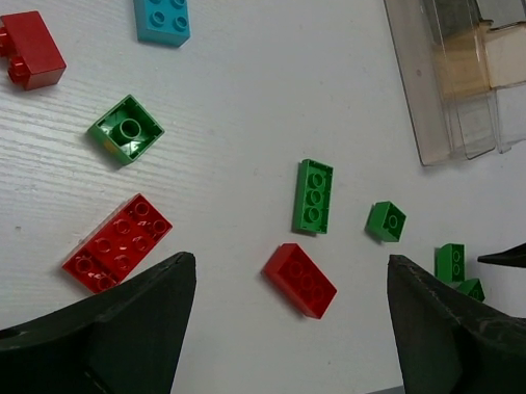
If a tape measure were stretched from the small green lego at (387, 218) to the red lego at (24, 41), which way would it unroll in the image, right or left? Left
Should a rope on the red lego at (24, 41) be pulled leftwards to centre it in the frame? No
